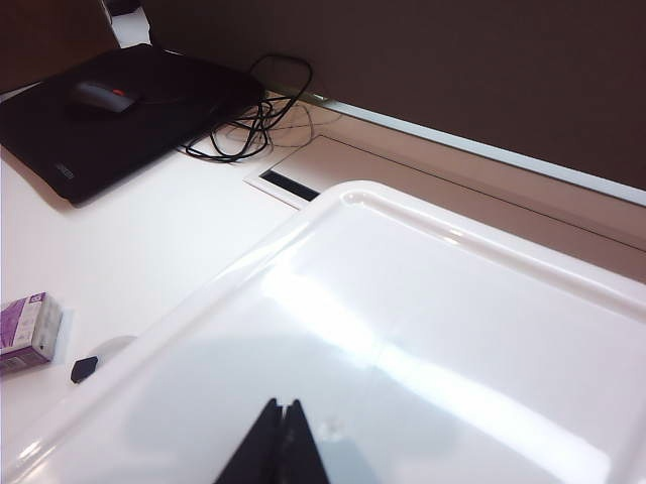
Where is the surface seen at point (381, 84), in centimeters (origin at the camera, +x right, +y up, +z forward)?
(5.1, 15.4, 45.2)

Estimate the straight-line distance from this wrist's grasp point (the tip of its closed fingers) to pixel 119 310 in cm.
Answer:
31.7

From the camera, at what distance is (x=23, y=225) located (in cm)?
47.8

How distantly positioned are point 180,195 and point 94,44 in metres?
0.47

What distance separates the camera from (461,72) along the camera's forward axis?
37.7cm

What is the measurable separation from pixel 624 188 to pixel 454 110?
0.492 ft

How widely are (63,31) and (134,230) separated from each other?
495 millimetres

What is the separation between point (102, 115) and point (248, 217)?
29.1 cm

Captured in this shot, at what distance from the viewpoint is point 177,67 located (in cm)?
65.5

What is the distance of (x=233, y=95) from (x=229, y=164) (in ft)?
0.40

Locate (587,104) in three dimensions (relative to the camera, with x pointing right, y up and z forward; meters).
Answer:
(0.181, 0.095, 0.322)

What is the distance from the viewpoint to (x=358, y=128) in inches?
20.08

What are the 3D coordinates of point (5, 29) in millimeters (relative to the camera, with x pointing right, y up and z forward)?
(-490, 320, 691)

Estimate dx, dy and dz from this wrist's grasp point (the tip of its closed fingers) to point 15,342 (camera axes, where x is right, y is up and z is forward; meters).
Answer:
(-0.213, -0.035, 0.230)

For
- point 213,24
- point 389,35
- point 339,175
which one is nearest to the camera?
point 389,35

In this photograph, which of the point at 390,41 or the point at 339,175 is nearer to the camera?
the point at 390,41

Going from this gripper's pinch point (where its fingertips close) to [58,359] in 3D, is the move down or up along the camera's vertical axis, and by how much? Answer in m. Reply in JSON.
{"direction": "down", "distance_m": 0.052}

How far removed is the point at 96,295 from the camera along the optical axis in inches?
15.18

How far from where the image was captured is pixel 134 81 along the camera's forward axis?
0.64 m

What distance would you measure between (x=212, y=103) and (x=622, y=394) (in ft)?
1.65

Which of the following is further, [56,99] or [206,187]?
[56,99]

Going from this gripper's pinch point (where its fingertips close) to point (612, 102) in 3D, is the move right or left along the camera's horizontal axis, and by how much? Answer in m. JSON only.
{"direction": "right", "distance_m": 0.198}

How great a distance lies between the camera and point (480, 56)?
355 mm

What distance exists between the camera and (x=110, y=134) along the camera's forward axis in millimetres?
541

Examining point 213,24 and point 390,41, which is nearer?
point 390,41

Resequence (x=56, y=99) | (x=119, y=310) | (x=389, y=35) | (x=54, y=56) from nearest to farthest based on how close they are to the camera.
(x=119, y=310) → (x=389, y=35) → (x=56, y=99) → (x=54, y=56)

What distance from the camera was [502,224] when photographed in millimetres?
369
